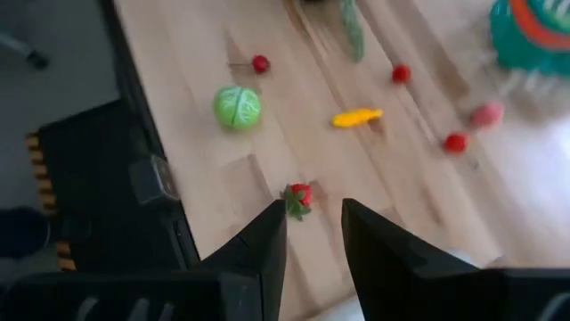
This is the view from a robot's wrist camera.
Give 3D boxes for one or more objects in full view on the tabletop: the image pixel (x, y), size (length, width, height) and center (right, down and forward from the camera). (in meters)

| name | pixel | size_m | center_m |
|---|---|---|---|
| red cherry | [456, 143] | [0.026, 0.021, 0.017] | [0.211, -0.019, 0.353] |
| red cherry | [260, 64] | [0.019, 0.017, 0.017] | [-0.031, -0.117, 0.364] |
| red cherry | [401, 74] | [0.024, 0.018, 0.019] | [0.152, -0.111, 0.375] |

